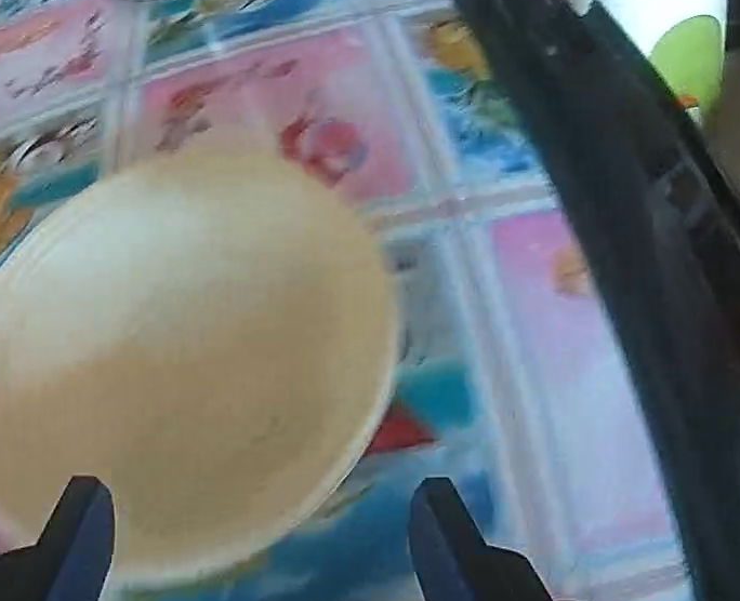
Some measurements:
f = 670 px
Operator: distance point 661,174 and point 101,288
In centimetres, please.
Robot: They're about 21.9 cm apart.
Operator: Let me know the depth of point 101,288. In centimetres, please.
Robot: Roughly 21.5 cm from the viewpoint.
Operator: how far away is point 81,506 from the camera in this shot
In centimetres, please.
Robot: Its depth is about 9.7 cm.
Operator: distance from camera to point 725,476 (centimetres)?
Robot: Estimated at 18.0 cm.
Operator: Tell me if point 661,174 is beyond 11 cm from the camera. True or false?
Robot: True
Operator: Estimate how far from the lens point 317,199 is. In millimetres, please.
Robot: About 202 mm from the camera.
